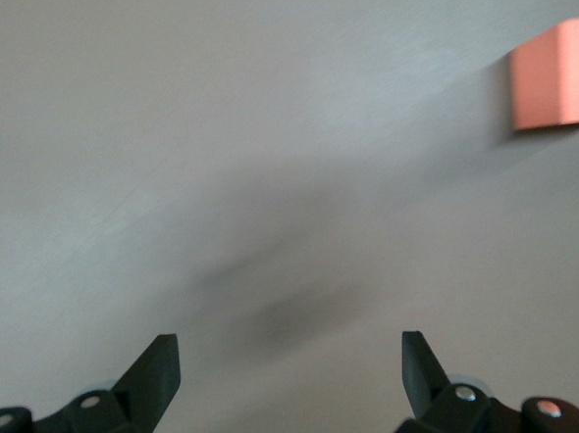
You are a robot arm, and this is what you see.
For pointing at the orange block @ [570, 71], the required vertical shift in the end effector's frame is up.
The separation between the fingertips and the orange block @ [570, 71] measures 22.2cm.
